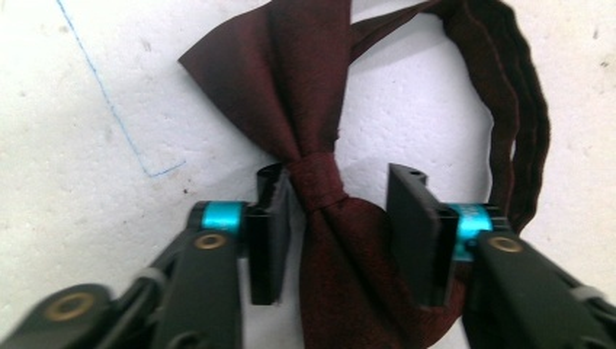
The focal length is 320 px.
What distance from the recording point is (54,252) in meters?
0.105

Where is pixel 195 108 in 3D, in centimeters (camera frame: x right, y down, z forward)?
(-4.0, -2.3, 11.2)

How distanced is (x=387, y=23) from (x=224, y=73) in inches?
2.28

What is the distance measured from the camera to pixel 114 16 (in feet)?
0.362

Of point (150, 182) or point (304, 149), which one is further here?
point (150, 182)

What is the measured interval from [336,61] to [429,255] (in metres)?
0.055

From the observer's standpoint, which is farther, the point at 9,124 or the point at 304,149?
the point at 9,124

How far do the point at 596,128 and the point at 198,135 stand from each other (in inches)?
6.17

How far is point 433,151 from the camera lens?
120 millimetres

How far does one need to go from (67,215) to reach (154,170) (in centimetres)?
3.2

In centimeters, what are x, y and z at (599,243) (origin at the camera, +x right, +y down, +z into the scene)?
(11.6, 2.8, 12.5)

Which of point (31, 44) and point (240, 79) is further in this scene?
point (31, 44)

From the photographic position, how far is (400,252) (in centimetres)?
8.3

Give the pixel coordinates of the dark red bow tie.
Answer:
[320, 131]

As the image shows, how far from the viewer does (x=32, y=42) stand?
0.107 m

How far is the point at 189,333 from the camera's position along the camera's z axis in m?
0.046

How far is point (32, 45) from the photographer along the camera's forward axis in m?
0.107

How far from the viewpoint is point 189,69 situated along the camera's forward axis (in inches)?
4.29
